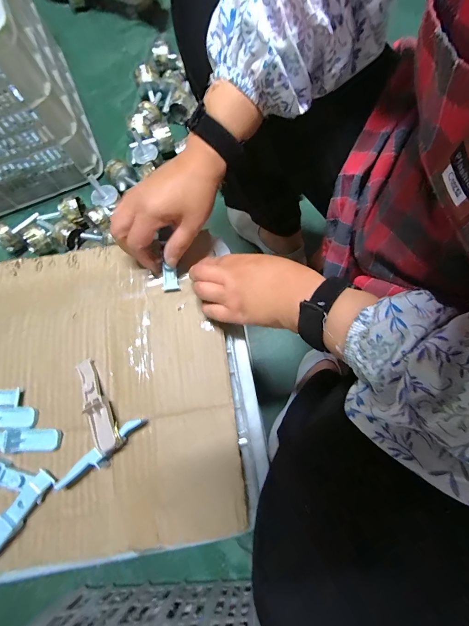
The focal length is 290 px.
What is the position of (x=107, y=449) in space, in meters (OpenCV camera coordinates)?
(-0.120, 0.132, 0.274)

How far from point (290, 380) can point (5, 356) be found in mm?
452

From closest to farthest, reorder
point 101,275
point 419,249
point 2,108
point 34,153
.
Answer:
point 419,249 < point 101,275 < point 2,108 < point 34,153

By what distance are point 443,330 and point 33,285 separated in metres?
0.428

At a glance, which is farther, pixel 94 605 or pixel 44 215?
pixel 44 215

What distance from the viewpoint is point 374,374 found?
0.189 metres

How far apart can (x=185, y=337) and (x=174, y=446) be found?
118 mm

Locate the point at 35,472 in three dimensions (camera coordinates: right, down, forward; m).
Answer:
(-0.199, 0.164, 0.295)

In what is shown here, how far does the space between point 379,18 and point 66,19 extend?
1.223 meters

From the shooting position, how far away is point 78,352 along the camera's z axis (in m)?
0.337

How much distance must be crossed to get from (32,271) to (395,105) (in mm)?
455

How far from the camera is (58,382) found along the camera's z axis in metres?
0.329

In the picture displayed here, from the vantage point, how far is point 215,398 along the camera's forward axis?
306 millimetres

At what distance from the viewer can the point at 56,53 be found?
38.59 inches

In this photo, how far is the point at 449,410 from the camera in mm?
158

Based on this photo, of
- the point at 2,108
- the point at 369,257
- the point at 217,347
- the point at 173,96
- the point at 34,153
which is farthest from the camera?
the point at 173,96

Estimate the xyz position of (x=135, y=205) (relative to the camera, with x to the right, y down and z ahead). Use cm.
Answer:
(-9.6, -10.4, 30.1)

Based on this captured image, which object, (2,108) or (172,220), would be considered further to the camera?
(2,108)

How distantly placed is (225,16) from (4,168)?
68.5cm

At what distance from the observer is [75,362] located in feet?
1.096

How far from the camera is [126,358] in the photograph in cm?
33.0

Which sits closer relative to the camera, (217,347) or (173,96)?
(217,347)

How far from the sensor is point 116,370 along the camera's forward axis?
0.326 metres
